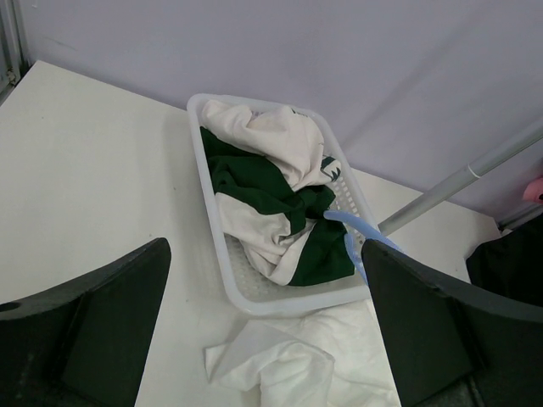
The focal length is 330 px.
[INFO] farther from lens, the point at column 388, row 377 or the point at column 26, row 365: the point at column 388, row 377
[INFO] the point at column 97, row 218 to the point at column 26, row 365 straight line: 426 mm
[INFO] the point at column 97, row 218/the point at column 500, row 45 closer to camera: the point at column 97, row 218
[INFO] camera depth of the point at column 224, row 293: 462 mm
